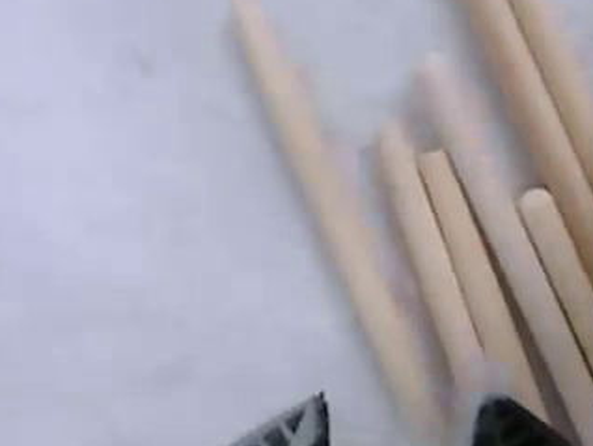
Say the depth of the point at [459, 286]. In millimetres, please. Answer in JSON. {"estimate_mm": 128}
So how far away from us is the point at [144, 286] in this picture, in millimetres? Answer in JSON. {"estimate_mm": 137}
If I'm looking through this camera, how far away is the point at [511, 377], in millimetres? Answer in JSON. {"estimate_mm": 127}
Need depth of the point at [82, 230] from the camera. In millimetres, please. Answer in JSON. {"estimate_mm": 138}
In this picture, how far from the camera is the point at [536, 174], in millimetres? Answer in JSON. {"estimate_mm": 127}
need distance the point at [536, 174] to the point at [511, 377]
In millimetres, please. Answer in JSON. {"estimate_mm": 32}
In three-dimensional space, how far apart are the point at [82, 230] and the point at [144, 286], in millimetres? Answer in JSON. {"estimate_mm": 13}
